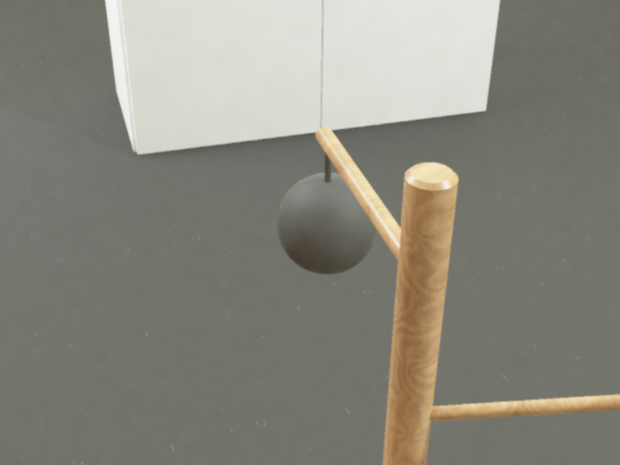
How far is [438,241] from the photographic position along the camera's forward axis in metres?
0.328

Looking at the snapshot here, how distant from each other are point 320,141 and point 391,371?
0.424 ft

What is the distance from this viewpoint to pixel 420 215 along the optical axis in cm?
32.2

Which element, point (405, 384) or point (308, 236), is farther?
point (308, 236)

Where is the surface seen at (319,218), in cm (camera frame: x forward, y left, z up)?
(44.1, -0.5, 0.7)

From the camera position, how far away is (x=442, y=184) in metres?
0.317

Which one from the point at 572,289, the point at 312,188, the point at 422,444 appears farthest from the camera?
the point at 572,289

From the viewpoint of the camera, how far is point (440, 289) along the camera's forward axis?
0.343 m

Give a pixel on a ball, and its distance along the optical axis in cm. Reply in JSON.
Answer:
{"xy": [324, 226], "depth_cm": 44.0}

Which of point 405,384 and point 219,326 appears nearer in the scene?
point 405,384

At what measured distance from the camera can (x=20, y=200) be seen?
103.2cm

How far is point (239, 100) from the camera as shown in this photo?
113.1 centimetres

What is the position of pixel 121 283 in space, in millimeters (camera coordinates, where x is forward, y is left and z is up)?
(889, 196, -53)

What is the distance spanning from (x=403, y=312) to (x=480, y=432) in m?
0.402

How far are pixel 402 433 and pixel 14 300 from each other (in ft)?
1.929

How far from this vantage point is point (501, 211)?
101.7cm

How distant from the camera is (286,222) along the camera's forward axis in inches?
17.76

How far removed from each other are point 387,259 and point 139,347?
287 mm
